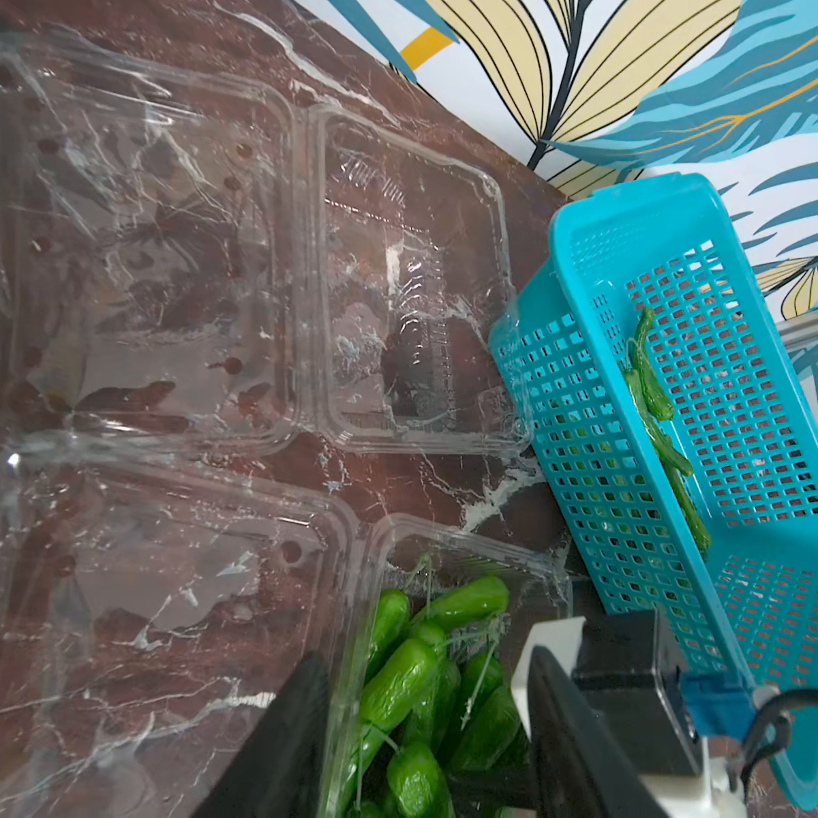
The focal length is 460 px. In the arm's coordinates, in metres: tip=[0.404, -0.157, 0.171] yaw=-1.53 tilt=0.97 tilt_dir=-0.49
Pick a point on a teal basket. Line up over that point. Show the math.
Teal basket: pixel (761, 609)
Where the gripper would land: (230, 615)
Offset right in the picture ≈ 0.406 m
Offset up in the picture ≈ -0.012 m
Picture right, in the arm's axes = (cos(yaw), sin(yaw)) = (cos(-1.53), sin(-1.53)) = (0.041, -0.999)
Picture up, in the arm's axes = (-sin(yaw), cos(yaw)) = (0.999, 0.041)
Move = offset right × picture right + offset up × picture up = 0.406 × (0.041, -0.999) + (-0.012) × (0.999, 0.041) = (0.005, -0.406) m
Goal = tip + move = (0.404, -0.157) + (0.005, -0.406) = (0.409, -0.563) m
Length of the move = √(0.005² + (-0.406)²) = 0.406 m
Already lined up (within 0.02 m)? 0.406 ≥ 0.02, so no
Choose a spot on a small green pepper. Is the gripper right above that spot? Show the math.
Small green pepper: pixel (415, 776)
Where the gripper would land: (230, 615)
Offset right in the picture ≈ 0.070 m
Offset up in the picture ≈ -0.059 m
Picture right, in the arm's axes = (cos(yaw), sin(yaw)) = (cos(-1.53), sin(-1.53)) = (0.041, -0.999)
Picture up, in the arm's axes = (-sin(yaw), cos(yaw)) = (0.999, 0.041)
Move = offset right × picture right + offset up × picture up = 0.070 × (0.041, -0.999) + (-0.059) × (0.999, 0.041) = (-0.056, -0.072) m
Goal = tip + move = (0.404, -0.157) + (-0.056, -0.072) = (0.348, -0.229) m
Length of the move = √((-0.056)² + (-0.072)²) = 0.091 m
Lined up (within 0.02 m)? 0.091 ≥ 0.02, so no
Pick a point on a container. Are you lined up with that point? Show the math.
Container: pixel (415, 285)
Where the gripper would land: (230, 615)
Offset right in the picture ≈ 0.097 m
Offset up in the picture ≈ 0.196 m
Picture right, in the arm's axes = (cos(yaw), sin(yaw)) = (cos(-1.53), sin(-1.53)) = (0.041, -0.999)
Picture up, in the arm's axes = (-sin(yaw), cos(yaw)) = (0.999, 0.041)
Move = offset right × picture right + offset up × picture up = 0.097 × (0.041, -0.999) + 0.196 × (0.999, 0.041) = (0.200, -0.089) m
Goal = tip + move = (0.404, -0.157) + (0.200, -0.089) = (0.604, -0.246) m
Length of the move = √(0.200² + (-0.089)²) = 0.219 m
Lined up (within 0.02 m)? 0.219 ≥ 0.02, so no
